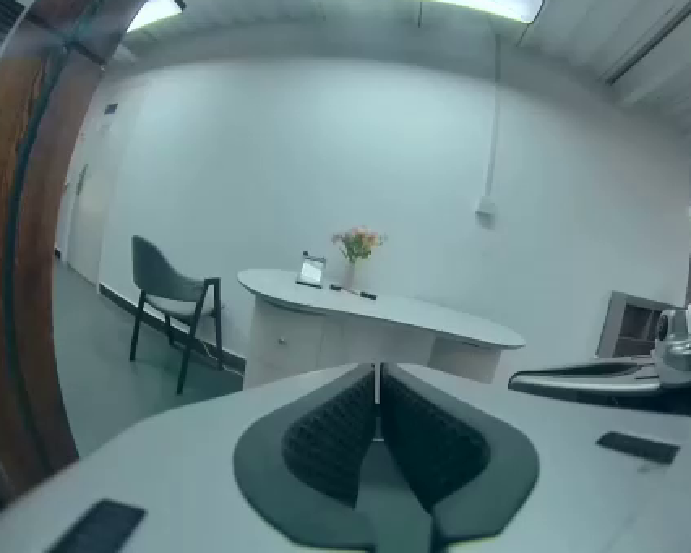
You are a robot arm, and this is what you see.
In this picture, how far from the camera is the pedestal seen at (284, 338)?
90.5 centimeters
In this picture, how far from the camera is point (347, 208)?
136.8 centimeters
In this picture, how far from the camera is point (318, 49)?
131.7 centimeters
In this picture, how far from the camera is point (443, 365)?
94.8 centimeters
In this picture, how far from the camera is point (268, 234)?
148.7 centimeters
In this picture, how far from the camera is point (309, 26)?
131.6 centimeters
